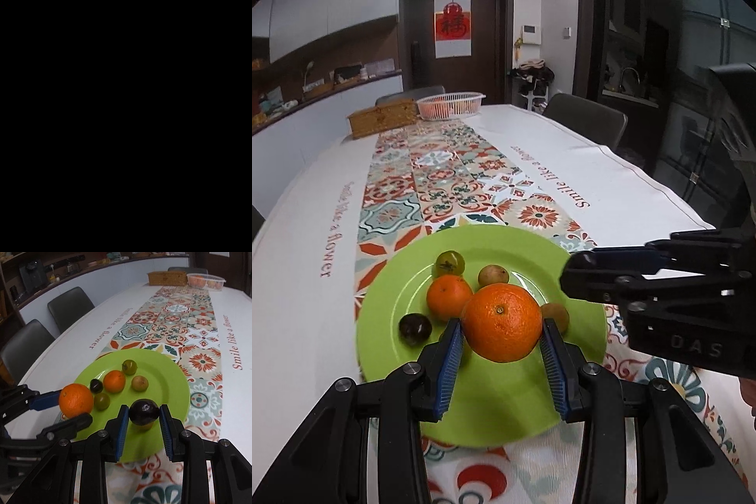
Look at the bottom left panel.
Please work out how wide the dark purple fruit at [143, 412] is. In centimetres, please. roughly 2.6 cm
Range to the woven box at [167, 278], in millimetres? The depth is 695 mm.
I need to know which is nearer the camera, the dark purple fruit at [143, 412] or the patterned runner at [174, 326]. I'd say the dark purple fruit.
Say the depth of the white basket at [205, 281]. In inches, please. About 23.6 in.
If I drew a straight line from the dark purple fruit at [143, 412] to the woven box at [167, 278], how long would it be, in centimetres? ~88.8 cm
